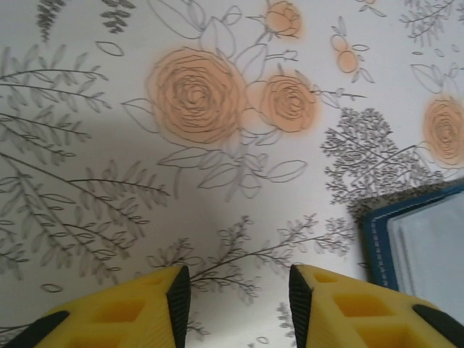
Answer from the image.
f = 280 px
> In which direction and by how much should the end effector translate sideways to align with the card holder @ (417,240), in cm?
right by 8.3
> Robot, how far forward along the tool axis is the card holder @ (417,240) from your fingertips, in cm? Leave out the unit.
3.5
